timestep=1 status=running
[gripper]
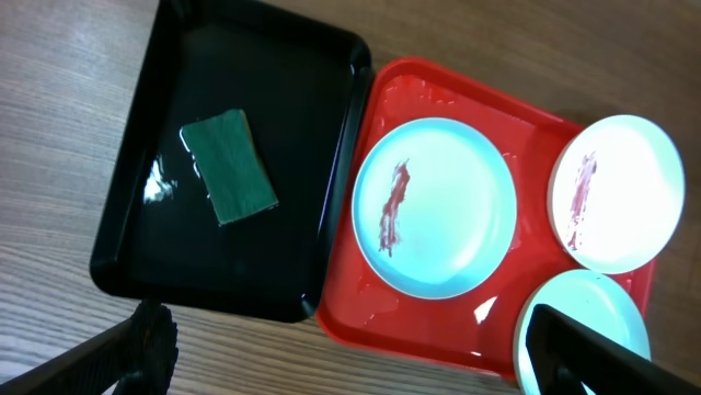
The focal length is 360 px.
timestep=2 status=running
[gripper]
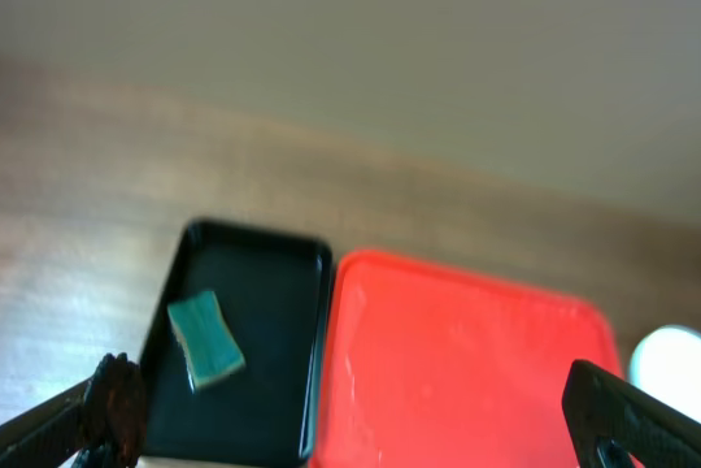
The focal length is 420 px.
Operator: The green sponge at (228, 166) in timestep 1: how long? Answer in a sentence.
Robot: I'd put the green sponge at (228, 166) in timestep 1 at 0.090 m.
